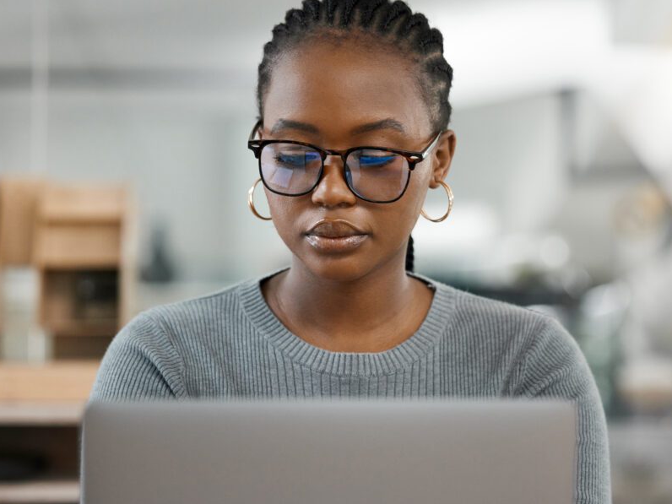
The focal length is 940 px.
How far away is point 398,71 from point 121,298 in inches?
67.1

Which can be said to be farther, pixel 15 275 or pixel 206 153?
pixel 206 153

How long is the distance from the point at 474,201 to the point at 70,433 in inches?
64.6

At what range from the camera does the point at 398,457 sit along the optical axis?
62 centimetres

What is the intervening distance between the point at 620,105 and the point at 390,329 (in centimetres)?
270

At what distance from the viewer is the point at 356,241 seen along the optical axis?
988mm

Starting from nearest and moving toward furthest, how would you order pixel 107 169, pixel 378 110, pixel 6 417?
1. pixel 378 110
2. pixel 6 417
3. pixel 107 169

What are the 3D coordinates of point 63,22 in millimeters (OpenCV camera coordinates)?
(-950, -802, 3266)

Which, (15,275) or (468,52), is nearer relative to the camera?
(15,275)

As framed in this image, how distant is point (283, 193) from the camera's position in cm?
99

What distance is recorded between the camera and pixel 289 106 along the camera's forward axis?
3.28 feet

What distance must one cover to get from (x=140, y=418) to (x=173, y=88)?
2.80 metres

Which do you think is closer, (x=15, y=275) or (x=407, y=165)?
(x=407, y=165)

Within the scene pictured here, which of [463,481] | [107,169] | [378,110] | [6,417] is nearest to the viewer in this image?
[463,481]

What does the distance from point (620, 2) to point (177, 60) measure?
1642mm

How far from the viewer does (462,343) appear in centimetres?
107

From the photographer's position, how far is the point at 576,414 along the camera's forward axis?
25.3 inches

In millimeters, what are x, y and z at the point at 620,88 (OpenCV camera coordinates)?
(1069, -616, 3500)

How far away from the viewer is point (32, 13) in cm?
321

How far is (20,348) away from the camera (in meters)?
2.72

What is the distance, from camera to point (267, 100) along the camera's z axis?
106cm

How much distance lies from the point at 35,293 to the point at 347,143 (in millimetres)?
1909

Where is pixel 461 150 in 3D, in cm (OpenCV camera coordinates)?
(45, -36, 334)
